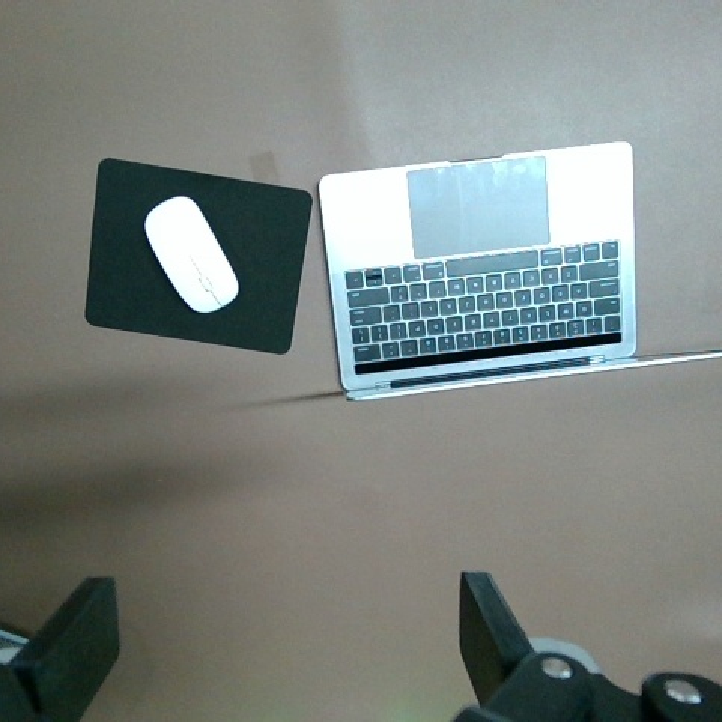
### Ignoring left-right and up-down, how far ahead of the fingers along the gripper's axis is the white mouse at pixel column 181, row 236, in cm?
Approx. 39.5cm.

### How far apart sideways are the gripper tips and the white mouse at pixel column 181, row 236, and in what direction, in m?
Probably 0.128m left.

